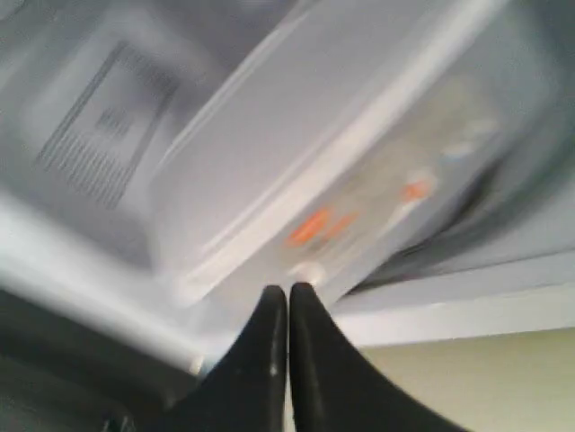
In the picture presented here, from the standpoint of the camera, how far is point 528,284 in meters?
0.162

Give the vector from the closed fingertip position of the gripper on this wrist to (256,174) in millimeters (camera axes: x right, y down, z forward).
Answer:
(-11, -41, 59)

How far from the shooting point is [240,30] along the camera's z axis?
0.427m

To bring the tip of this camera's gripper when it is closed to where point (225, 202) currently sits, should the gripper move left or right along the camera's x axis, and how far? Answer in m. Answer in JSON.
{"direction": "left", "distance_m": 0.025}

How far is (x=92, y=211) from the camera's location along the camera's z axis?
9.80 inches

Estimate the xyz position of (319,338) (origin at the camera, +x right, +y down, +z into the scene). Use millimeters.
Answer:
(7, 28, 87)

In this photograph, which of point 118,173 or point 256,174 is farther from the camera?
point 118,173

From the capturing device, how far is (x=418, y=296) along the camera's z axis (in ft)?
0.607

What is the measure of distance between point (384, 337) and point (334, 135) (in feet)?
0.334

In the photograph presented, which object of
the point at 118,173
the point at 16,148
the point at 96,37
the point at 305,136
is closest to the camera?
the point at 305,136

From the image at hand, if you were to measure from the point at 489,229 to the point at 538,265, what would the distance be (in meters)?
0.026

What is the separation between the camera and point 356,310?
0.200 metres

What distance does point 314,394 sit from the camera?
6.8 cm

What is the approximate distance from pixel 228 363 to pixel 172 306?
0.184 metres

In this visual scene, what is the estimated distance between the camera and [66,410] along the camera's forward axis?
211 millimetres

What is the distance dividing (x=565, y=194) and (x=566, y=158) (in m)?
0.017

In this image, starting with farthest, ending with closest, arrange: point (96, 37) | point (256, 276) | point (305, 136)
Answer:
point (96, 37) → point (256, 276) → point (305, 136)

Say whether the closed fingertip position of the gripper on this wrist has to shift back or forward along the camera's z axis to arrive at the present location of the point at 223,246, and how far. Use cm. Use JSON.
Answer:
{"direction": "forward", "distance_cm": 5.4}

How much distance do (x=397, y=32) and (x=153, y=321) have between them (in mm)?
191

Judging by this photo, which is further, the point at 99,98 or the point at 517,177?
the point at 99,98

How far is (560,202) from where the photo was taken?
0.173m

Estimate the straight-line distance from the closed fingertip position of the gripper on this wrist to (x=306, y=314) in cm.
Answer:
2.5

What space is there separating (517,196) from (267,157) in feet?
0.345

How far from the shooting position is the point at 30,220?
0.214 meters

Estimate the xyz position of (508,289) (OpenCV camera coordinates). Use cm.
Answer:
(8.3, 3.4, 16.6)

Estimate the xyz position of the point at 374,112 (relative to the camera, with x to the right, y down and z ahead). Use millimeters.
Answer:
(30, -29, 152)
